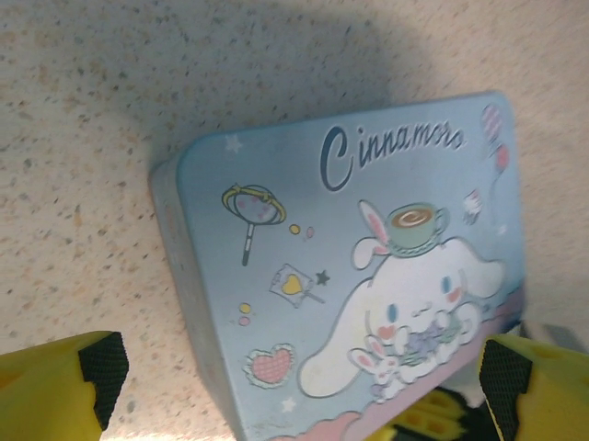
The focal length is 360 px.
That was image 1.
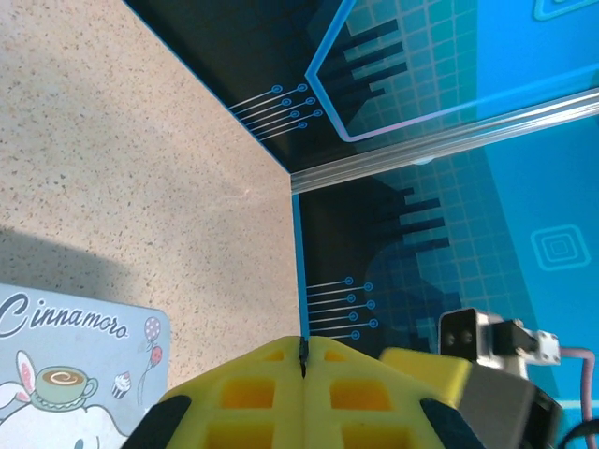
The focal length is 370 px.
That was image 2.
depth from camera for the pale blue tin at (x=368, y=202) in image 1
5 in
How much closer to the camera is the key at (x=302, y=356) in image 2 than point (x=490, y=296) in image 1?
4 in
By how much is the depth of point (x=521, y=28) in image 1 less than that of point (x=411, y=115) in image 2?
15 in
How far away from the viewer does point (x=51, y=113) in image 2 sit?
12 in
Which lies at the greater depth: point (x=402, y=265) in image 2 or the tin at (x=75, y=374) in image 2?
Point (x=402, y=265) in image 2
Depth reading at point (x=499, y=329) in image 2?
10 in
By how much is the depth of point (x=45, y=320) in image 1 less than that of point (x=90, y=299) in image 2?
3 in
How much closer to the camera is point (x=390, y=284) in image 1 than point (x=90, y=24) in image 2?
9 in
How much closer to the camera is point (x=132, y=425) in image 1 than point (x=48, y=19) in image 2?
6 in
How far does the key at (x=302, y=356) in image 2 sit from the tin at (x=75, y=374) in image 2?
8 in
